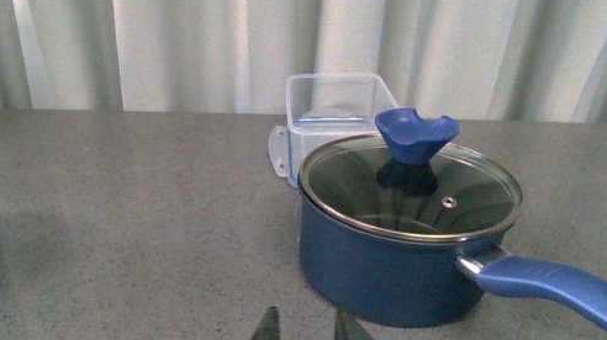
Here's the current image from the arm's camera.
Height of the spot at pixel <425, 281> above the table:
2 in
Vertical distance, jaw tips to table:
8 in
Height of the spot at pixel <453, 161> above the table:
4 in
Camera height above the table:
11 in
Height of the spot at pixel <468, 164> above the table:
4 in
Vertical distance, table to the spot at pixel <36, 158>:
0 in
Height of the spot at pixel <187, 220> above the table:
0 in
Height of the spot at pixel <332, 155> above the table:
4 in
